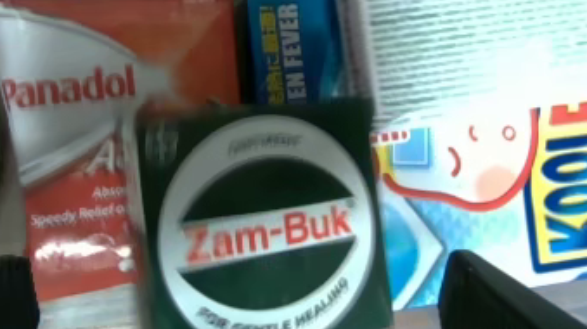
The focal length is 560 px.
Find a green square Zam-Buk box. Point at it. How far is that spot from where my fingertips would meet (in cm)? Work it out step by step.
Where the fingertips would meet: at (219, 283), depth ≈ 9.5 cm
Green square Zam-Buk box: at (257, 196), depth ≈ 13.4 cm
Ahead = object depth − fingertip depth = 13.4 − 9.5 = 3.9 cm
Right of the fingertips ≈ 0.9 cm
Down from the fingertips ≈ -0.7 cm
Total distance = √(ahead² + right² + down²) = √(3.9² + 0.9² + (-0.7)²) = 4.1 cm
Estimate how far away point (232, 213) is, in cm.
13.3
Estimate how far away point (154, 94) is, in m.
0.15
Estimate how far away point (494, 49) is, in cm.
15.0
